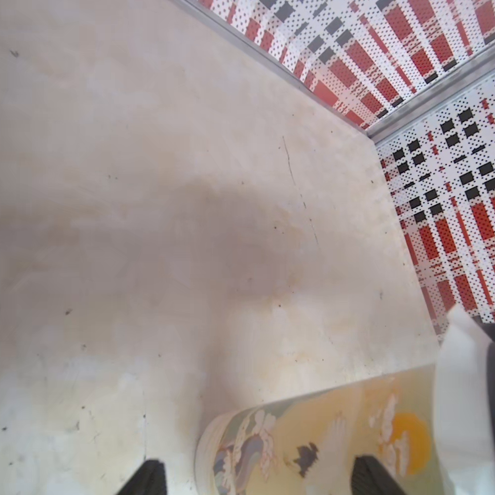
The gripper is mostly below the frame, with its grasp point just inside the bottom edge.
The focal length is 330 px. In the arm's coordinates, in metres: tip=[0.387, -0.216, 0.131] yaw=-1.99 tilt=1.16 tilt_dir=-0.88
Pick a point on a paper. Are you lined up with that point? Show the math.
Paper: at (461, 403)
Spot straight below the gripper: (91, 477)
Gap right in the picture: about 0.047 m
Gap up in the picture: about 0.018 m
Picture right, in the arm's axes = (cos(yaw), sin(yaw)) = (cos(-1.99), sin(-1.99)) = (-0.407, -0.913)
Picture up, in the arm's axes = (-sin(yaw), cos(yaw)) = (0.913, -0.407)
Move = gap right * picture right + gap up * picture up = 0.047 * (-0.407, -0.913) + 0.018 * (0.913, -0.407) = (-0.003, -0.050) m
New position = tip + move = (0.387, -0.216) + (-0.003, -0.050) = (0.384, -0.266) m
Distance to move = sqrt((-0.003)^2 + (-0.050)^2) = 0.050 m
Lined up (within 0.02 m)? 0.050 >= 0.02, so no
